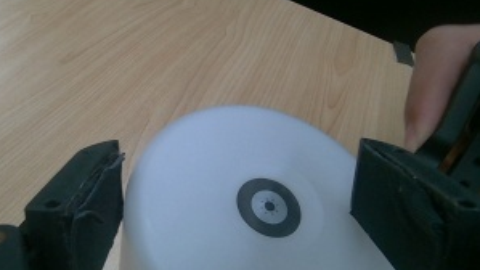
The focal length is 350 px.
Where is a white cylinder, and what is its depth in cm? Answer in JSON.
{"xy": [251, 259], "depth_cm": 8.1}
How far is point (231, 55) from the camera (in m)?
0.350
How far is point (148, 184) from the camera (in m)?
0.090
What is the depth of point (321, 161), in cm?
10.4
